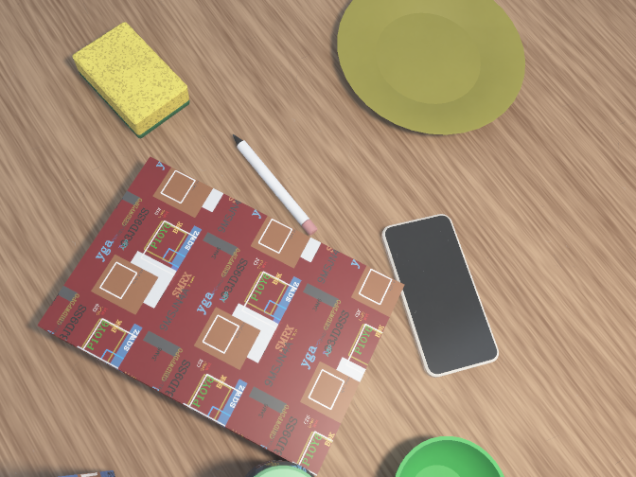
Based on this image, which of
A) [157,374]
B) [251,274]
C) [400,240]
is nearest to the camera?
[157,374]

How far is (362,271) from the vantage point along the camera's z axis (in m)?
0.534

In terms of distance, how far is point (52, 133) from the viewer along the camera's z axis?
58.1cm

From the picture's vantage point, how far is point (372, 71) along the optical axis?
0.633 m

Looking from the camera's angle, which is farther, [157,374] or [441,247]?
[441,247]

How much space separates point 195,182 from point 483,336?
0.288 meters

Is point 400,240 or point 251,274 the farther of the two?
point 400,240

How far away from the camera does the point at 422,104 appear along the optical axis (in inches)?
24.80

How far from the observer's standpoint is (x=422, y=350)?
54.5 cm

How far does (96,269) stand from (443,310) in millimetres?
301

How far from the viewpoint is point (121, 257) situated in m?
0.514

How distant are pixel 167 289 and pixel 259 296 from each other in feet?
0.251

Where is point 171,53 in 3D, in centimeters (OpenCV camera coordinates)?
(-14.7, -18.7, 62.4)

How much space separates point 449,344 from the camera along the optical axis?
54.9cm

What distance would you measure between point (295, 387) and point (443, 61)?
1.219ft

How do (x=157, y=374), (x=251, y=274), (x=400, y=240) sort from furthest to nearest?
(x=400, y=240), (x=251, y=274), (x=157, y=374)

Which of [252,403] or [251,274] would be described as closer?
[252,403]

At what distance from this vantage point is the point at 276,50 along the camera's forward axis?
0.638m

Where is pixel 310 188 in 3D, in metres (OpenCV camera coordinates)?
(-0.007, -0.047, 0.592)

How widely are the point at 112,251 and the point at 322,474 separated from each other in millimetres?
253

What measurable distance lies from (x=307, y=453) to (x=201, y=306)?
144 millimetres

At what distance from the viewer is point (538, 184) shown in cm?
62.1

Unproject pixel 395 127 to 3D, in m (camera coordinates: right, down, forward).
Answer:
(0.077, -0.111, 0.624)
